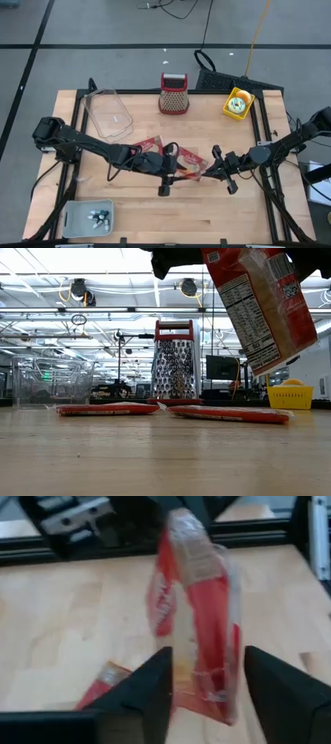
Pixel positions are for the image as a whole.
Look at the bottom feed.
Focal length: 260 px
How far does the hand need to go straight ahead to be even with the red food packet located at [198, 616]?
0.009 meters
